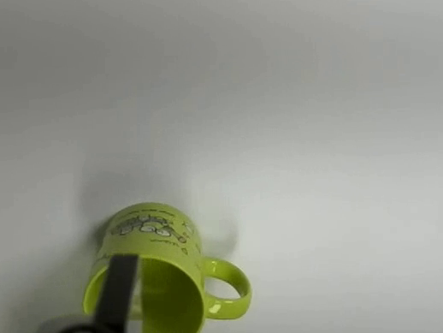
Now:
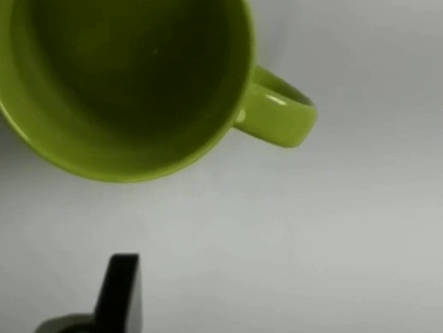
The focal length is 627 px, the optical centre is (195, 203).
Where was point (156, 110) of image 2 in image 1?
[177, 294]
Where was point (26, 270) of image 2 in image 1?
out of view
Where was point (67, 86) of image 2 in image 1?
hidden
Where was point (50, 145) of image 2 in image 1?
out of view
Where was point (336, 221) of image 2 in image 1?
[299, 317]
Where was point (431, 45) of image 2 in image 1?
[321, 217]
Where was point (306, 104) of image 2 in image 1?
[246, 289]
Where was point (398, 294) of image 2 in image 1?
out of view
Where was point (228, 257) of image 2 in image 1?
out of view
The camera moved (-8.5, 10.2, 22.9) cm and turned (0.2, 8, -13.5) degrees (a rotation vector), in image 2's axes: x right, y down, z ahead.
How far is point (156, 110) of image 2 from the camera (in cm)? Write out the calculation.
Match in image 1: (177, 294)
Lens distortion: small
Without the rotation = (177, 294) rotated by (-0.2, -8, 13.5) degrees = (68, 280)
Parallax in y = 280 - 110 = 170 px
Pixels from centre = 280 - 203 = 77 px
Depth = (focal length * move down - pixels from centre * move ahead) / parallax = (627 * 10.2 - 77 * 22.9) / 170 = (6395.4 - 1763.3) / 170 = 4632.1 / 170 = 27.2 cm
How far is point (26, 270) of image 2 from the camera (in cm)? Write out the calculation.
Match in image 1: out of view, so can't triangulate
Depth by eye ≈ 32.8 cm
